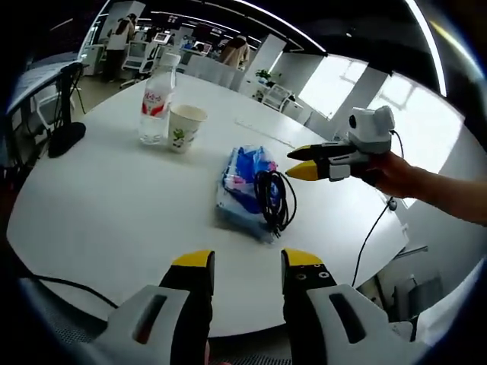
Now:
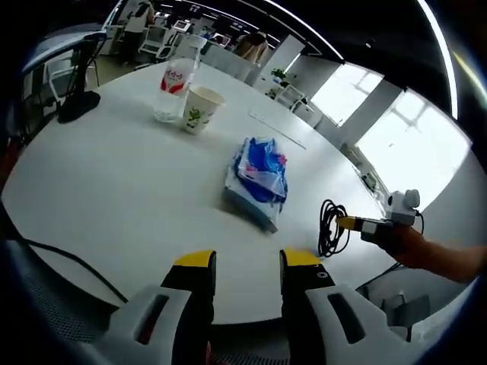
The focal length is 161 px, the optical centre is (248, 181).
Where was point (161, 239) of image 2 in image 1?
[161, 262]
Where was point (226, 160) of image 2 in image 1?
[215, 175]
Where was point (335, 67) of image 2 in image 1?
[318, 60]
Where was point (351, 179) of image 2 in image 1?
hidden
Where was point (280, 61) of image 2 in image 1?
[263, 62]
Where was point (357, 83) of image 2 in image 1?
[342, 73]
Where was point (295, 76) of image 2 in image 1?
[280, 74]
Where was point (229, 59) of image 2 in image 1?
[211, 67]
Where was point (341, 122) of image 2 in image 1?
[331, 114]
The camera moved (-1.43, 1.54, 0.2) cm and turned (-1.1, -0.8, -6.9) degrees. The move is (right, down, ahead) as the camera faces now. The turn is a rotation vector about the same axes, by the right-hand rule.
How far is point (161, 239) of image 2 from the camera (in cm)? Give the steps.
In image 1: (161, 262)
Lens distortion: too large to triangulate
Estimated depth ≈ 14.8 cm
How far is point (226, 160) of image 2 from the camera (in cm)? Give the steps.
In image 1: (215, 175)
Lens distortion: small
Without the rotation = (215, 175) rotated by (1.1, 0.8, 6.9) degrees = (218, 168)
Shift in x = 218 - 226 = -8 px, too small to triangulate
Estimated depth ≈ 29.7 cm
